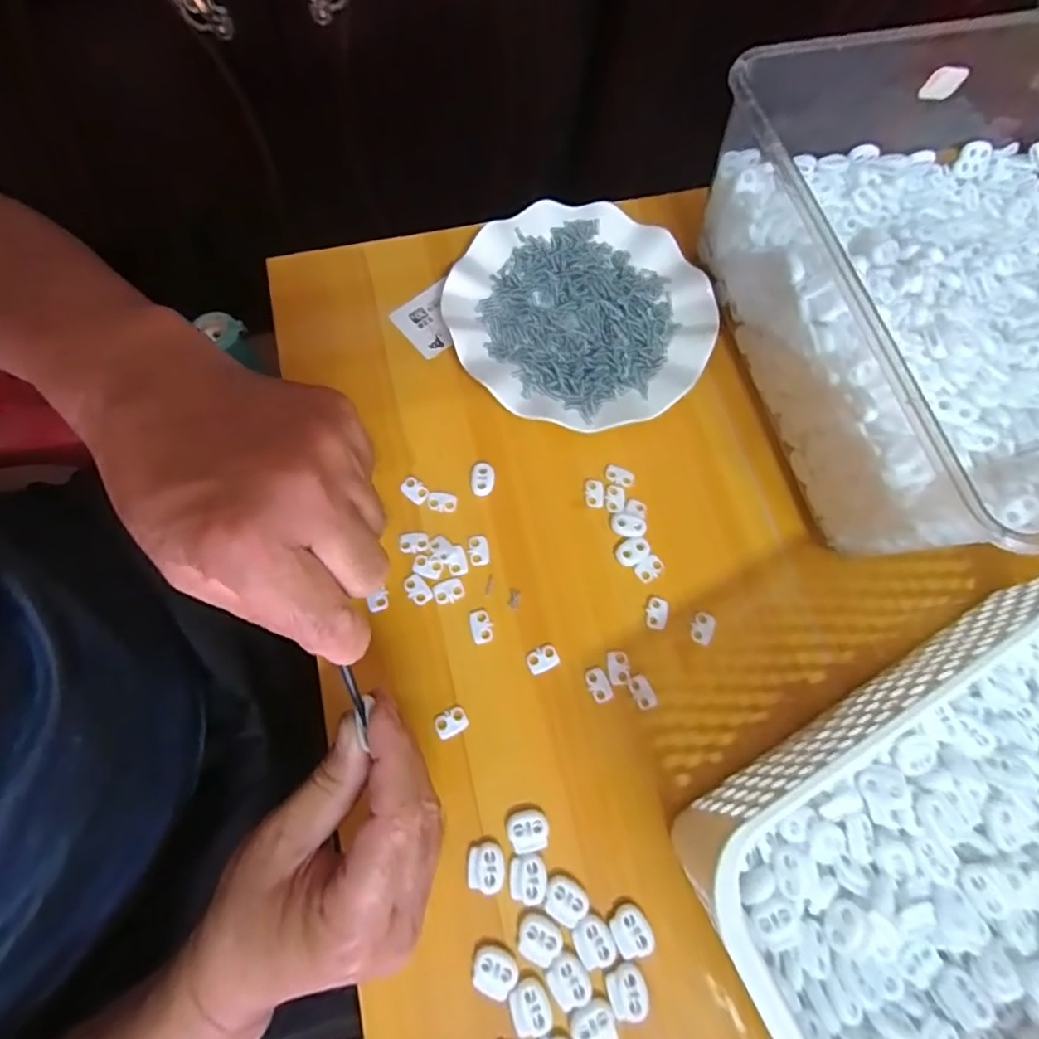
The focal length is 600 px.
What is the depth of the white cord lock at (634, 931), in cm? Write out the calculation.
Endpoints: (619, 904), (643, 959)
Actual span ≈ 3.0 cm
Span in pixels = sqrt((643 - 619)^2 + (959 - 904)^2) = 60 px
Distance from the camera = focal length * actual span / span in pixels = 600 * 3.0 / 60 = 30.0 cm
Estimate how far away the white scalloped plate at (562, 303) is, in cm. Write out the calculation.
Endpoints: (440, 313), (719, 313)
Actual span ≈ 20.1 cm
Span in pixels = 719 - 440 = 279 px
Distance from the camera = focal length * actual span / span in pixels = 600 * 20.1 / 279 = 43.2 cm
